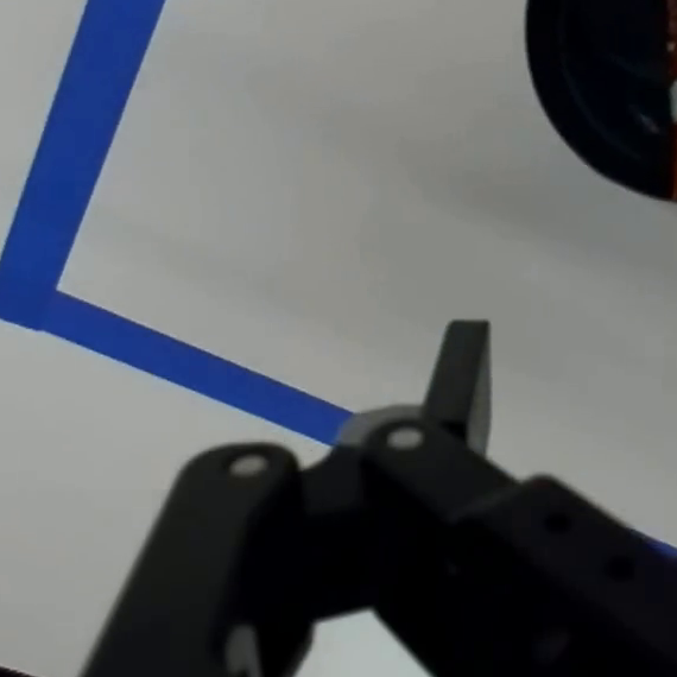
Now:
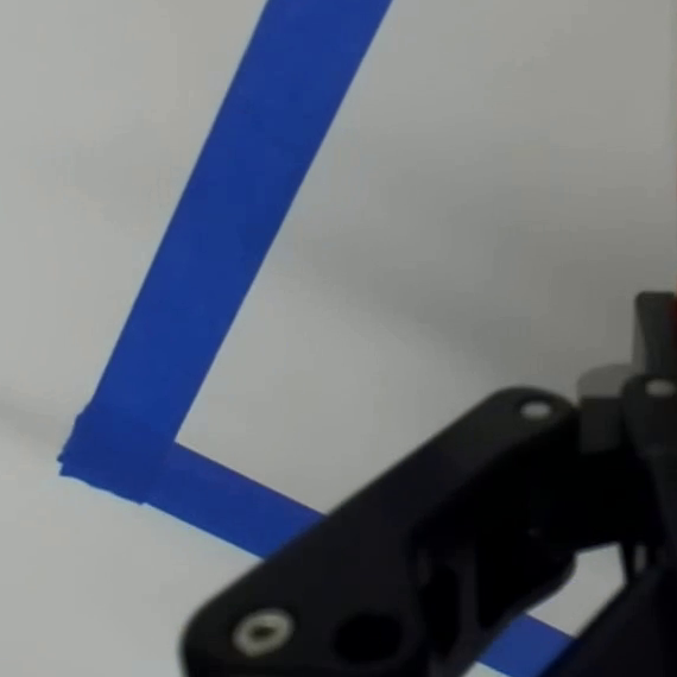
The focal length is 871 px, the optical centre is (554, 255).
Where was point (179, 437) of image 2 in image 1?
[60, 285]
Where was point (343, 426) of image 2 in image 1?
[165, 275]
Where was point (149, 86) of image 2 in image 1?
[13, 67]
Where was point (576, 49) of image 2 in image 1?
[274, 42]
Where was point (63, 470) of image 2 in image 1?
out of view
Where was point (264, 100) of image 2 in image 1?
[87, 74]
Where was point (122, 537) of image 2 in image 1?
[29, 354]
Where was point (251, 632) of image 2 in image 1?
on the gripper
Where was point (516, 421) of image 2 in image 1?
on the gripper
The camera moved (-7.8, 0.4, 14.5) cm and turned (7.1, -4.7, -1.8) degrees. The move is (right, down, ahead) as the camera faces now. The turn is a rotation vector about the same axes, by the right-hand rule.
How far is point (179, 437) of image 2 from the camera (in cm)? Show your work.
Same point in image 1: (60, 285)
Lens distortion: small
Corrected for the turn = (60, 285) rotated by (-7.1, 4.7, 1.8) degrees = (144, 377)
Disparity in y = 377 - 437 = -60 px
Pixels from centre = 377 - 255 = 122 px
Depth = (focal length × move down - pixels from centre × move ahead) / disparity = (871 × 0.4 - 122 × 14.5) / (-60) = (348.4 - 1769) / (-60) = -1420.6 / (-60) = 23.7 cm
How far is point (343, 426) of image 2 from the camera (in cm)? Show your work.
Same point in image 1: (165, 275)
Lens distortion: small
Corrected for the turn = (165, 275) rotated by (-7.1, 4.7, 1.8) degrees = (243, 371)
Disparity in x = 243 - 343 = -100 px
Pixels from centre = 243 - 554 = -311 px
Depth = (focal length × move right - pixels from centre × move ahead) / disparity = (871 × (-7.8) - (-311) × 14.5) / (-100) = (-6793.8 - (-4509.5)) / (-100) = -2284.3 / (-100) = 22.8 cm
